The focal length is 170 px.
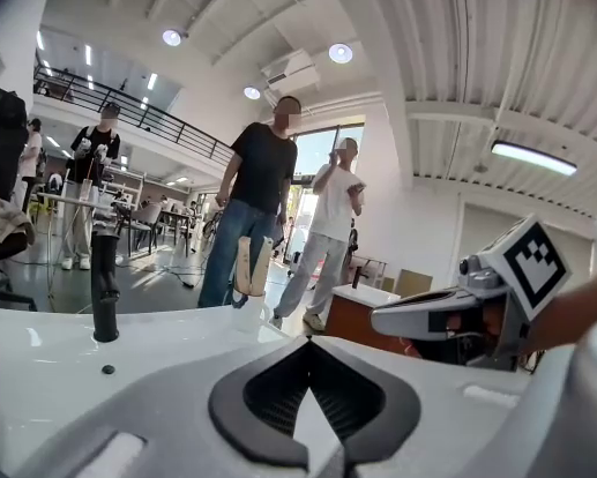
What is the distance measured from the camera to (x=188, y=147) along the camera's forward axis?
4677mm

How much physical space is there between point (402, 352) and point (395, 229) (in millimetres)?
2853

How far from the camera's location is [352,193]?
137.2 cm

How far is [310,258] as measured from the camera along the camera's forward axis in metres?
1.388

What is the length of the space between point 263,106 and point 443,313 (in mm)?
7802

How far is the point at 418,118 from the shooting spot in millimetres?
1497

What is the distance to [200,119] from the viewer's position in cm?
457.6

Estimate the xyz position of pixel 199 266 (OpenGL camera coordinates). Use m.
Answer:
(-1.494, -0.390, -2.433)

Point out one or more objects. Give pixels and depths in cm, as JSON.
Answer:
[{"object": "cup", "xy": [248, 304], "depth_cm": 35.6}]

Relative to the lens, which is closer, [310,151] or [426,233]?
[426,233]

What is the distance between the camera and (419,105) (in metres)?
1.413

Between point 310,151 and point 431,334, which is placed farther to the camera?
point 310,151

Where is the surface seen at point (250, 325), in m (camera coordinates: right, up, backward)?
(-0.112, -0.193, -0.362)

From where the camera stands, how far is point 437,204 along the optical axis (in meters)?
2.776

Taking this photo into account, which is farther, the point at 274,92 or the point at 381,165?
the point at 274,92

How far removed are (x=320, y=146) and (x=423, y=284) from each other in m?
4.560

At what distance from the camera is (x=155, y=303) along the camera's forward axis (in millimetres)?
1113

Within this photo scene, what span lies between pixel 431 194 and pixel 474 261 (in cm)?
375.9
